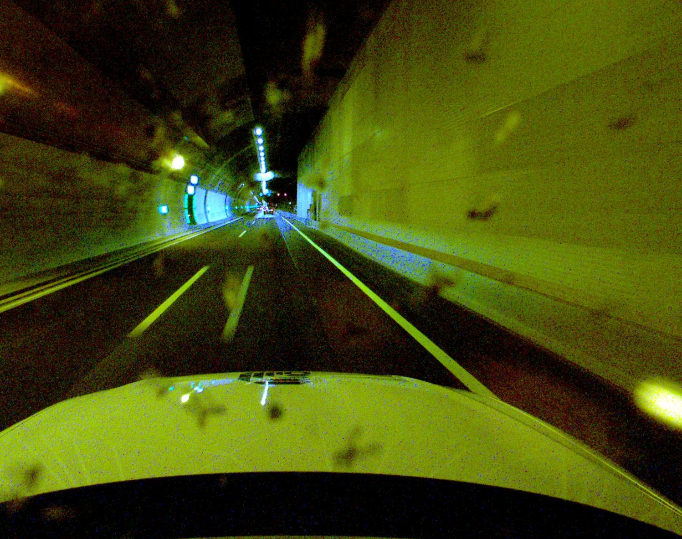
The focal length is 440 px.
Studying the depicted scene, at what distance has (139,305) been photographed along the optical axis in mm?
6694

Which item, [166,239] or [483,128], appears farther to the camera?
[166,239]

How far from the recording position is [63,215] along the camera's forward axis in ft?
35.6

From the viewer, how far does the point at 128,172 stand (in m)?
15.6

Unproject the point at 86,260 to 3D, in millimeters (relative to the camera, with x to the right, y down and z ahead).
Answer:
(-7097, -194, 11400)

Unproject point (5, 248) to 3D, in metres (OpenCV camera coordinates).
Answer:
(-7.01, -0.37, 8.24)

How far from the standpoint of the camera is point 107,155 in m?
13.1

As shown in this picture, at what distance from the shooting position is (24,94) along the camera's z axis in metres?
7.77

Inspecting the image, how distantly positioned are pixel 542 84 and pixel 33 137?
10.0m

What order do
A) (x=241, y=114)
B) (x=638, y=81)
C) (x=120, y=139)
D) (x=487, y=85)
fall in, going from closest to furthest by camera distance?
(x=638, y=81) → (x=487, y=85) → (x=120, y=139) → (x=241, y=114)

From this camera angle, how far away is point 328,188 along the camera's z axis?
2872 cm

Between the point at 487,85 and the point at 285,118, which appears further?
the point at 285,118

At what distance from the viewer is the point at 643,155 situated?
4.87 metres

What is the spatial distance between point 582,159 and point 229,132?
961 inches

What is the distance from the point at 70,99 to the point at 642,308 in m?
11.3

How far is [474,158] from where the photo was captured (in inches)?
331

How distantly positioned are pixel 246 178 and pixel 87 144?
5637 cm

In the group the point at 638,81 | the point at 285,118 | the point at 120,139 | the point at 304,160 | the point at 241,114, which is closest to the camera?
the point at 638,81

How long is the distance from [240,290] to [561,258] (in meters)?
4.99

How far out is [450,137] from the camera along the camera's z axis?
940 cm

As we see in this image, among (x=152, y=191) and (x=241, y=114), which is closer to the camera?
(x=152, y=191)

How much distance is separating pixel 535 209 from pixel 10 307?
7.98 meters

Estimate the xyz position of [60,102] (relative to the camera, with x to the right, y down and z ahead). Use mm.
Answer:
(-6642, -3849, 9126)
